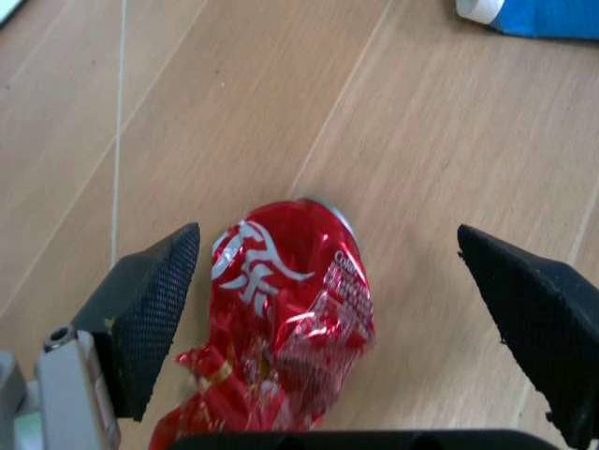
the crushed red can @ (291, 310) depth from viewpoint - 5.3 inches.
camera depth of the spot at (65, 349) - 2.5 inches.
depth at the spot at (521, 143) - 7.2 inches.
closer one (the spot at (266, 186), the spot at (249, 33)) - The spot at (266, 186).
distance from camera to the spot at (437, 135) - 7.6 inches.
